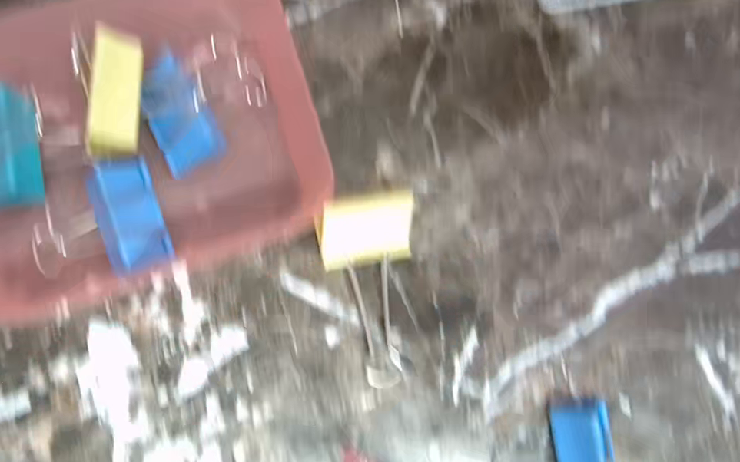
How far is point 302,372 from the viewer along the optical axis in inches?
11.06

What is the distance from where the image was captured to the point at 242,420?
0.27 meters

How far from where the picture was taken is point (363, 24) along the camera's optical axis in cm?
32.0

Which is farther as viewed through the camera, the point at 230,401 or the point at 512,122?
the point at 512,122

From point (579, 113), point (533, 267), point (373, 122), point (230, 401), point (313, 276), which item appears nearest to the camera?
point (230, 401)

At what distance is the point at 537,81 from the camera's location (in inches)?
13.99

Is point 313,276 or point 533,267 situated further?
point 533,267

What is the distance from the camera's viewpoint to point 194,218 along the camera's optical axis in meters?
0.27

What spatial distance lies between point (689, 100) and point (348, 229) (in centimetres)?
25.0

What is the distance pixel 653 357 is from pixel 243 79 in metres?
0.29

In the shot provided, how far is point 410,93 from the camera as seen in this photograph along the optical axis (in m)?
0.32

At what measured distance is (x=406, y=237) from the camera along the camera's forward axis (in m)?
0.30

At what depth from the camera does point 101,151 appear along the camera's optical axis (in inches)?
9.64

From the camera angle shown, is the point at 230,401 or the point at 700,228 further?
the point at 700,228

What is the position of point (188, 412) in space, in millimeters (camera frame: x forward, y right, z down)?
(257, -96, 90)

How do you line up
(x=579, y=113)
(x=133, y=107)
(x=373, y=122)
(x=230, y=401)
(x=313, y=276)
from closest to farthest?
1. (x=133, y=107)
2. (x=230, y=401)
3. (x=313, y=276)
4. (x=373, y=122)
5. (x=579, y=113)

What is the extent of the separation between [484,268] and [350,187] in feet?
0.30

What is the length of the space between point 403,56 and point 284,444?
0.22 metres

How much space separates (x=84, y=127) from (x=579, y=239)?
0.974ft

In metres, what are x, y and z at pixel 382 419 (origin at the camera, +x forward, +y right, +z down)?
(0.294, 0.004, 0.099)

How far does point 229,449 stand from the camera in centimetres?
26.2

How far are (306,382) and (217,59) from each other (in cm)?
17.8

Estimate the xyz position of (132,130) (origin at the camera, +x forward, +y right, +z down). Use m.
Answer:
(0.237, -0.118, -0.047)
